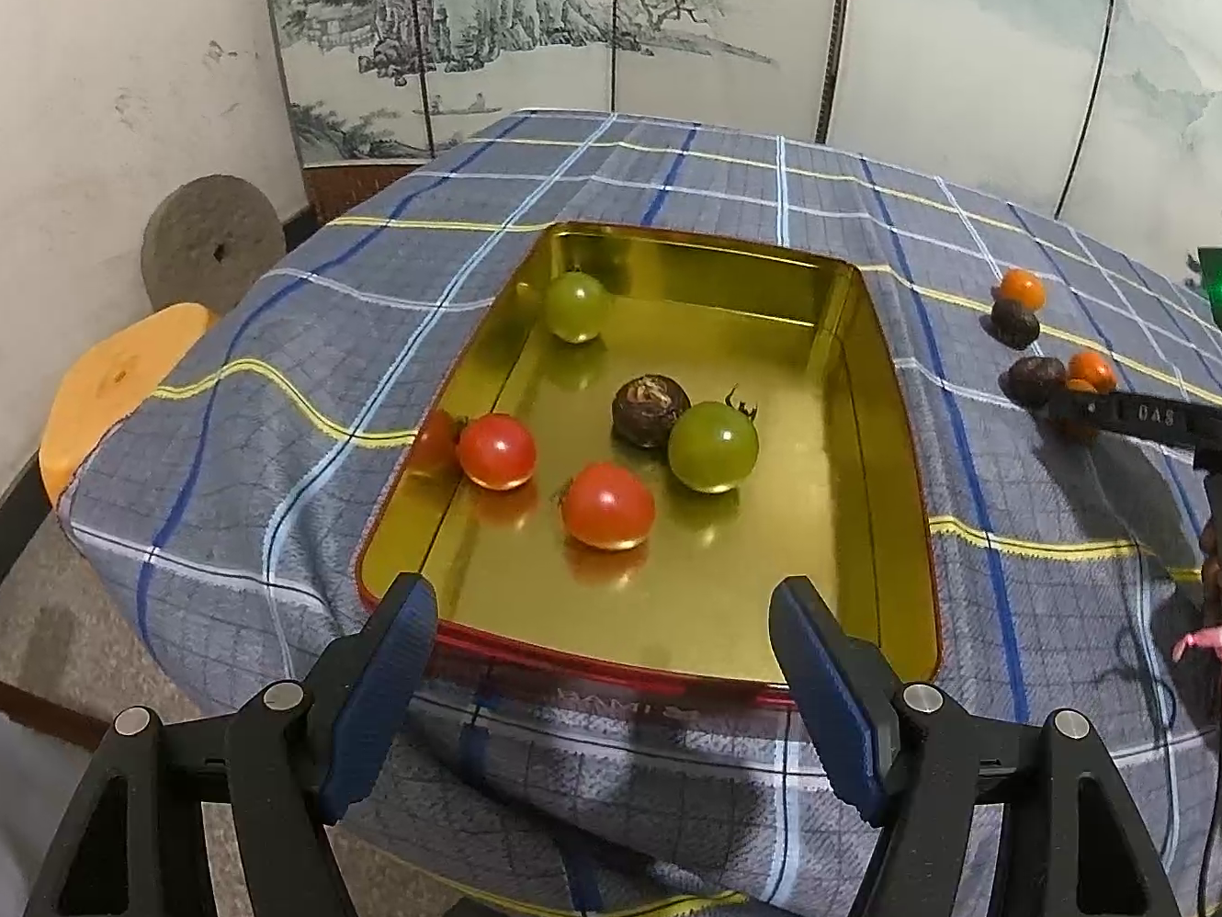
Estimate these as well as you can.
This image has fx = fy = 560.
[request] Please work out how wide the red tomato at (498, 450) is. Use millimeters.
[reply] Looks like 30 mm.
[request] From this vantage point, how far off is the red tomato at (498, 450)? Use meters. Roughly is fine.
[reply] 0.22 m.
